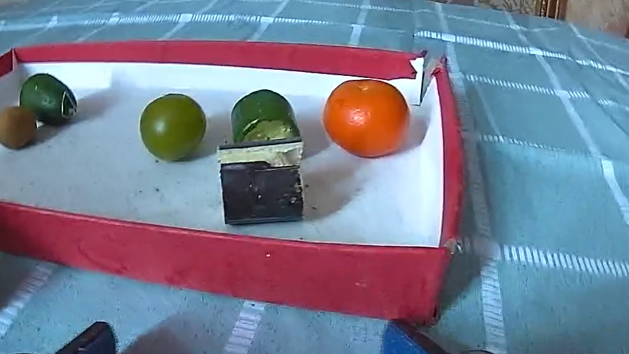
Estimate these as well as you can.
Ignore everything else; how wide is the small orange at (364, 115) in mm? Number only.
45
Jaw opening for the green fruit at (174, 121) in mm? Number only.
34
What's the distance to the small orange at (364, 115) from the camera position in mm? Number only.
242
